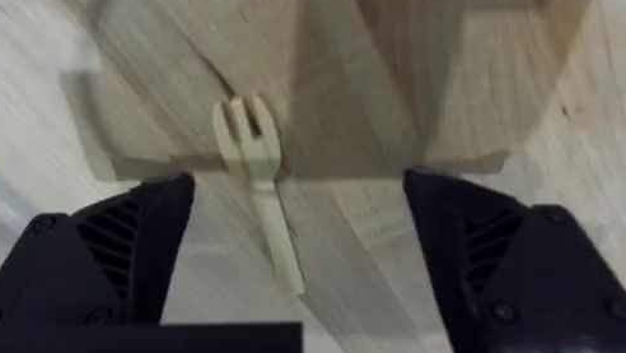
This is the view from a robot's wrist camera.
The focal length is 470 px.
Is point column 389, row 36 further away from the camera than the fork at column 260, row 180?
No

Can you tell how far point column 5, row 60 is from the camera, in centimetres?
It's about 16.9 cm away.

If I'm looking through this camera, how far away is point column 345, row 321, in centimetres?
It's about 26.4 cm away.

camera distance: point column 131, row 13 less than point column 118, row 128?
Yes

Let me know the depth of point column 62, row 208. Use centimetres.
Looks like 21.2 cm.

Judging from the image, how far is the fork at column 260, row 180 from point column 131, row 13, in centimetres?
8.3 cm

Can you measure point column 62, row 208 to point column 5, row 60, in centimetres?
That's roughly 7.2 cm.

What's the camera depth reading for point column 608, row 103, in centimetres?
I'd say 19.1 cm.

